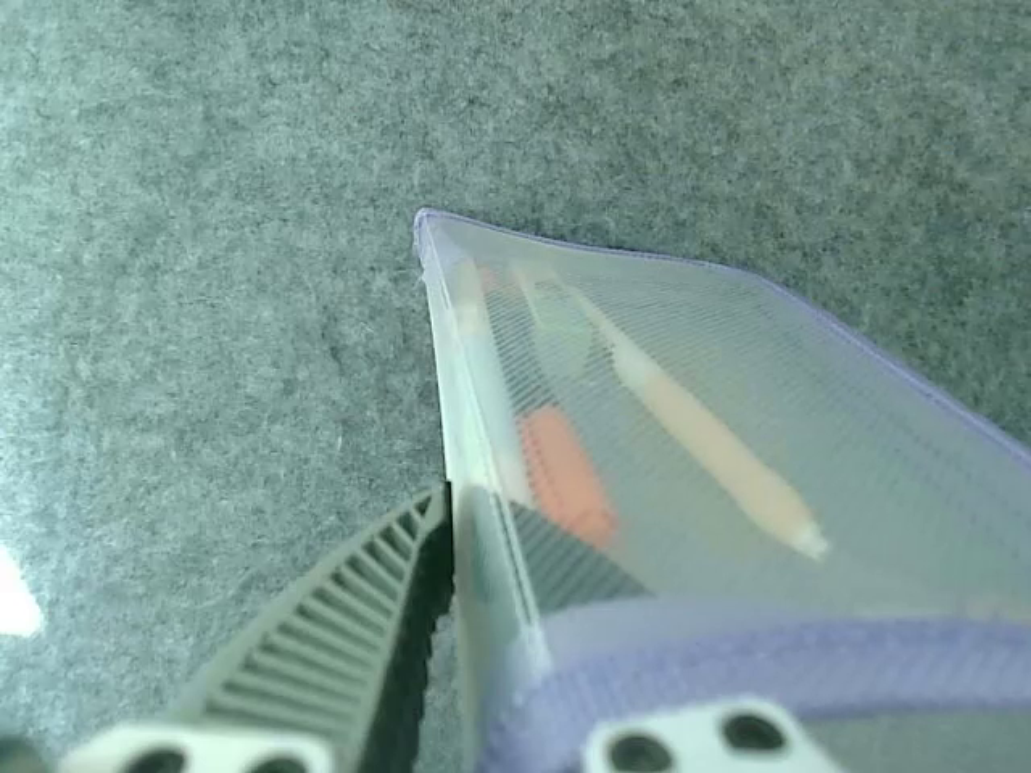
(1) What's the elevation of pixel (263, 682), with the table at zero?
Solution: 17.3 cm
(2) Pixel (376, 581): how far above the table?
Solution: 15.6 cm
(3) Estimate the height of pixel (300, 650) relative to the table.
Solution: 16.7 cm
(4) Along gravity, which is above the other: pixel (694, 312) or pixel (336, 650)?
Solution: Pixel (336, 650)
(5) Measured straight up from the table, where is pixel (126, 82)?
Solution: 0.0 cm
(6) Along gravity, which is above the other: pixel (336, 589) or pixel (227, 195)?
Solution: Pixel (336, 589)
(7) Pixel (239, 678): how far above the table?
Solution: 17.2 cm
